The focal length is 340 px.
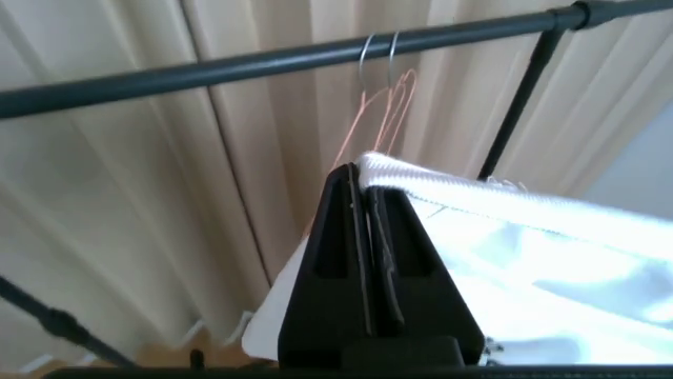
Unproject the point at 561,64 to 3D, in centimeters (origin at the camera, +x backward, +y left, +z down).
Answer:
(-83.4, -56.2, -30.8)

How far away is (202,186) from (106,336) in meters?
0.740

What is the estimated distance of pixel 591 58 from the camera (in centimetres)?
85.5

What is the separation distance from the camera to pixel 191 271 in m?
0.931

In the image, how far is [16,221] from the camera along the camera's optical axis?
2.211ft

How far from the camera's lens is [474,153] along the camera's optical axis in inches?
38.40

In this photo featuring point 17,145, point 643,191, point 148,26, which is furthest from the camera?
point 643,191

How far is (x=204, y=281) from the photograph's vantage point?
3.301 ft

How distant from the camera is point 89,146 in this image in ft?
1.966

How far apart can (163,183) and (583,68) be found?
1.058m

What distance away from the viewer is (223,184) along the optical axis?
2.368ft

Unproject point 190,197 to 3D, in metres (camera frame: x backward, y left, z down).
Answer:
(-0.801, 0.330, 0.017)

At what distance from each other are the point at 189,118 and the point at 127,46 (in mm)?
142

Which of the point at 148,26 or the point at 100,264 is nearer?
the point at 148,26

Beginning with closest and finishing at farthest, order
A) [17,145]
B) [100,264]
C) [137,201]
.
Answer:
[17,145]
[137,201]
[100,264]

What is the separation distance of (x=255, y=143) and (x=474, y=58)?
512 millimetres

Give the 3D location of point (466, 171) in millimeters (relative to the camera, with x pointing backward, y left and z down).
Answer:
(-1022, -399, -57)

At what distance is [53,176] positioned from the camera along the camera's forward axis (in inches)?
24.41

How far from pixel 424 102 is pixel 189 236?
65.8cm

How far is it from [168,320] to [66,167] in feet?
2.296

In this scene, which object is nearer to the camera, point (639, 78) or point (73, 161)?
point (73, 161)

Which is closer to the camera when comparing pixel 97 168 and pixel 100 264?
pixel 97 168

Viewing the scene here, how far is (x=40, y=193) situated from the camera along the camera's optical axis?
24.92 inches
